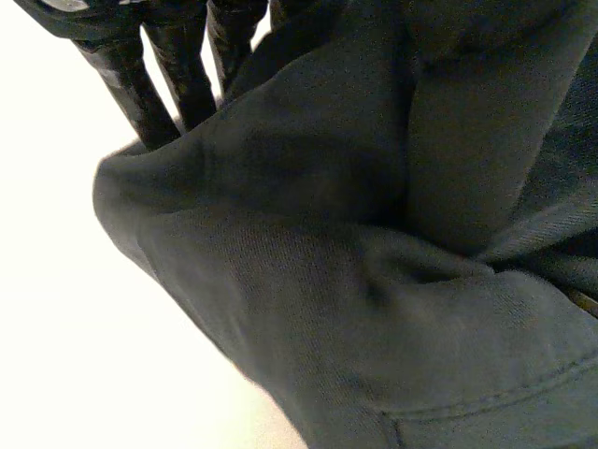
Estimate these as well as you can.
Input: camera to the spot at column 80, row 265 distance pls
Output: 419 millimetres
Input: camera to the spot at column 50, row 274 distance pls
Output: 414 millimetres
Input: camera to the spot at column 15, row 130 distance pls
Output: 498 millimetres
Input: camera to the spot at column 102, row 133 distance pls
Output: 553 millimetres
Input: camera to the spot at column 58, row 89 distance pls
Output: 511 millimetres
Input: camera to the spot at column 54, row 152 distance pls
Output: 528 millimetres
